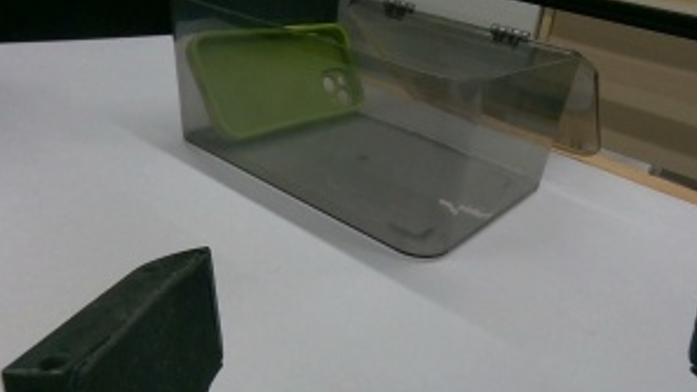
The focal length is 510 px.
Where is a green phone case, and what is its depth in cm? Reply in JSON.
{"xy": [271, 78], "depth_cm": 29.0}
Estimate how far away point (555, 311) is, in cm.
25.7
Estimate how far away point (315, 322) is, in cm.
22.4
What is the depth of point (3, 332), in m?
0.19
